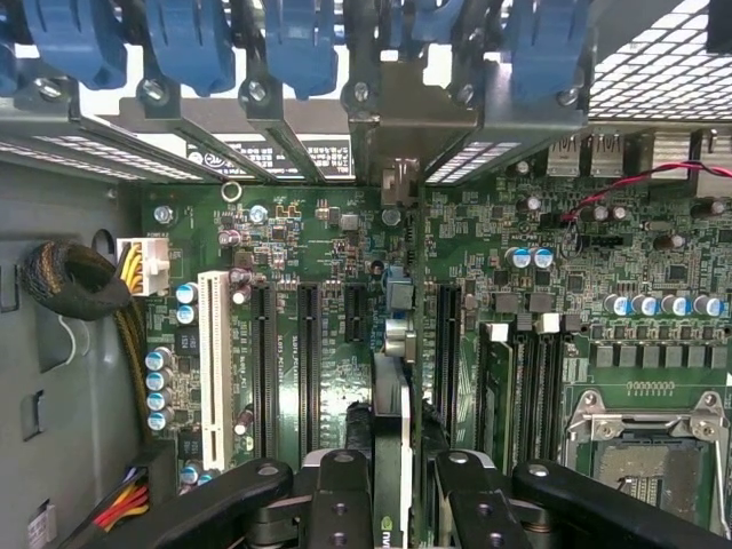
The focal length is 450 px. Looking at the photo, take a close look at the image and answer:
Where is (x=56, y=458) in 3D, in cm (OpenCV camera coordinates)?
(-10.8, 6.3, 15.6)

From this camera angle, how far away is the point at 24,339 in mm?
141

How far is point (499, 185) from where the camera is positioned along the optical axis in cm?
19.7

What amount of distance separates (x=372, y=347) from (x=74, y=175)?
134 mm

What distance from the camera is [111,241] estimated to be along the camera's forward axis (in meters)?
0.188

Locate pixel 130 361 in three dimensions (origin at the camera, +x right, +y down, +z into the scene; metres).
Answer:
(-0.103, 0.036, 0.198)

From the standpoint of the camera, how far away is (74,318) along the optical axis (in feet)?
0.478

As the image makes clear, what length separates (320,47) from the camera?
0.075m

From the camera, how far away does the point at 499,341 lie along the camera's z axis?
18.6 centimetres

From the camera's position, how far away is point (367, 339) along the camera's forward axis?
0.203 m

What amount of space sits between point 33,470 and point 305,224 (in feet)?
0.429

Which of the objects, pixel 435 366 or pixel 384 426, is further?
pixel 435 366

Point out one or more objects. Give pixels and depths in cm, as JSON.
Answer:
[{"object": "green motherboard", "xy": [321, 229], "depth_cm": 19.8}, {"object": "CPU socket", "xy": [646, 452], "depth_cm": 20.6}, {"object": "gpu", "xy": [391, 395], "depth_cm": 13.6}]

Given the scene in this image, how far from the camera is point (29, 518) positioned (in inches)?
5.69

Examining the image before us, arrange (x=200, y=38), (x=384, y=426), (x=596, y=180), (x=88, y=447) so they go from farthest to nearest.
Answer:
1. (x=596, y=180)
2. (x=88, y=447)
3. (x=384, y=426)
4. (x=200, y=38)

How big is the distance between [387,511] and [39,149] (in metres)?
0.135

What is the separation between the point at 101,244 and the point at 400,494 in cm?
15.1

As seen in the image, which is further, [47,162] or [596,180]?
[596,180]
